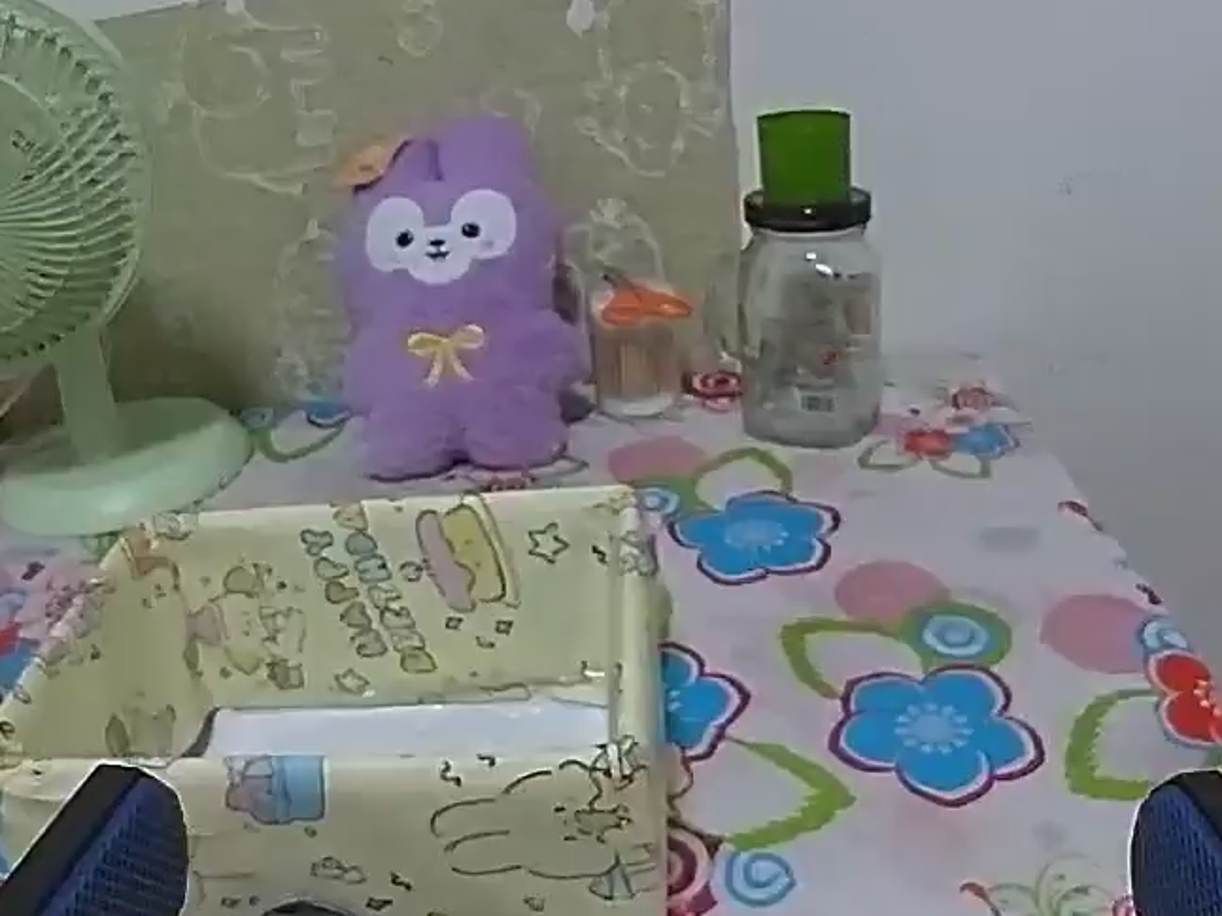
Verify: width of the purple plush bunny > 0.2 m? Format: JSON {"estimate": false}
What is the Euclidean distance between the green lid at (807, 148) and the purple plush bunny at (459, 361)? Give it in m. Format: JSON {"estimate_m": 0.226}
Say the depth of the green lid. Give it in m. Format: JSON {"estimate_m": 0.609}
